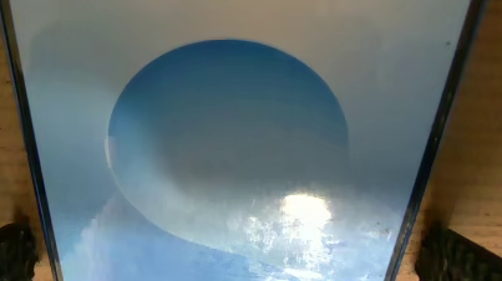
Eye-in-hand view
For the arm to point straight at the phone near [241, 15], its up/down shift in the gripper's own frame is 57 millimetres up.
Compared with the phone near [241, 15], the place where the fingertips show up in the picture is lower.
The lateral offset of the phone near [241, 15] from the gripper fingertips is 3 millimetres right.
